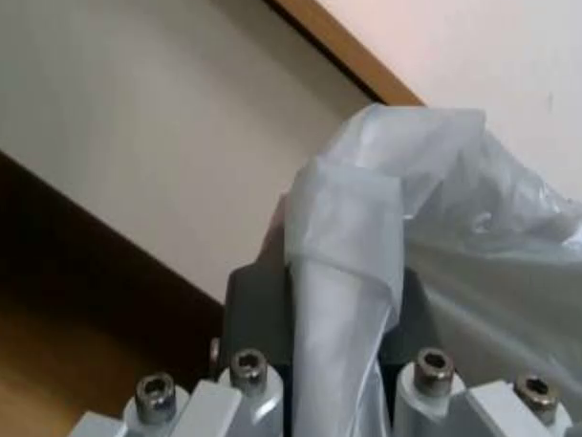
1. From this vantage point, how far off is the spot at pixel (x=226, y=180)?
0.284 m.
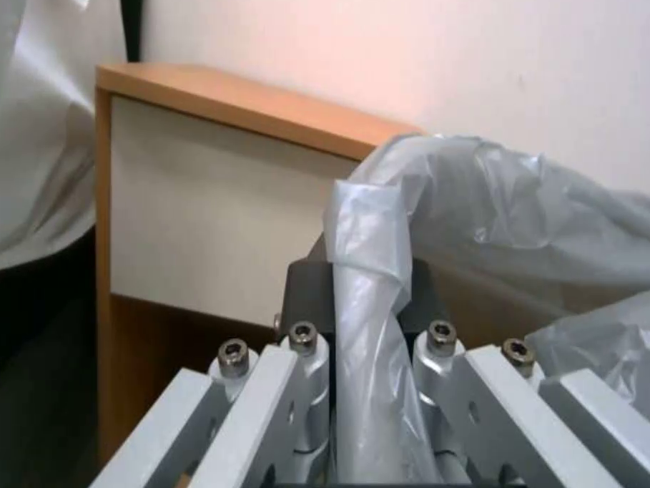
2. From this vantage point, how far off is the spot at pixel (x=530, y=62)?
0.601 m.
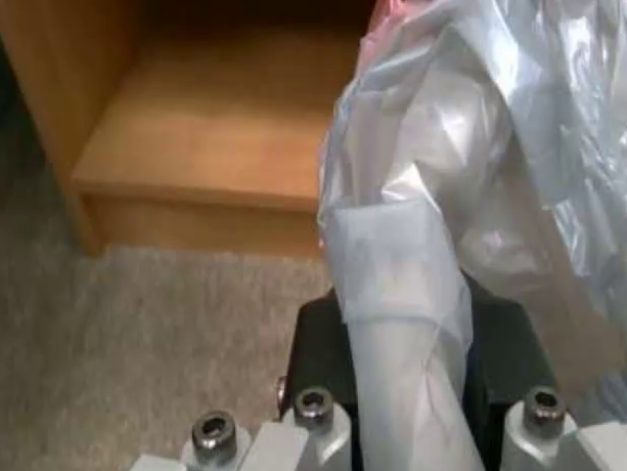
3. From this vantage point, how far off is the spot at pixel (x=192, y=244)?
0.449 m.
